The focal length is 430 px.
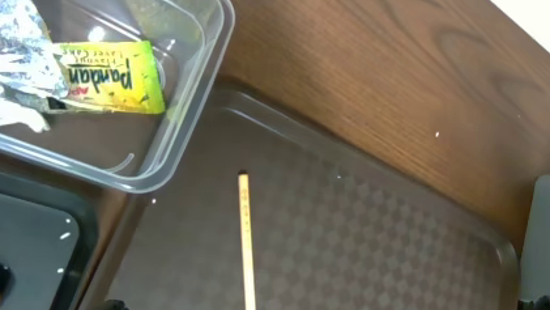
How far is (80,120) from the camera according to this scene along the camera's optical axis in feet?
1.01

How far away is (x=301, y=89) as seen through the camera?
1.276ft

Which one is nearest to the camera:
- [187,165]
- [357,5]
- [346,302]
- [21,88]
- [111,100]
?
[21,88]

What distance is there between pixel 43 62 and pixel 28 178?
7.4 cm

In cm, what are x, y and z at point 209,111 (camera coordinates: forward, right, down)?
(34.7, -5.0, -3.4)

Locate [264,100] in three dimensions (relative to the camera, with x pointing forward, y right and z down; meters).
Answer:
(0.367, -0.008, -0.046)

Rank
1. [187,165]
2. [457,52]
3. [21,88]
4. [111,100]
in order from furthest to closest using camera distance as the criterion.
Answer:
[457,52] > [187,165] > [111,100] > [21,88]

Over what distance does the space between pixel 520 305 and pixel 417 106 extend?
25.6 centimetres

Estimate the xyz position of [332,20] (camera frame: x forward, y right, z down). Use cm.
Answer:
(41.7, 5.7, -13.2)

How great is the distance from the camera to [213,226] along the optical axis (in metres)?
0.33

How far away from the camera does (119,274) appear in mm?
302

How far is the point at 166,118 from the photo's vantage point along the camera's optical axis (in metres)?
0.32

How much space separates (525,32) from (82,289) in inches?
23.34

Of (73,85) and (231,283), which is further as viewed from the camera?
(231,283)

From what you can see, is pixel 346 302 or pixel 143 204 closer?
pixel 143 204

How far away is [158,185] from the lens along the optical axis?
23.0 cm

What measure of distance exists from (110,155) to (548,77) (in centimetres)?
56.2

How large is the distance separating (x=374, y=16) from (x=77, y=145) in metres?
0.31

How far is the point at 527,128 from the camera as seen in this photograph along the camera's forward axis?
517 millimetres

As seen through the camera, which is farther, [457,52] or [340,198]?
[457,52]

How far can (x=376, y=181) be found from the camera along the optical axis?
0.40 m

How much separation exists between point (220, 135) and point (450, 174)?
10.15 inches

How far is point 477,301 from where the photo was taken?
43.1 centimetres
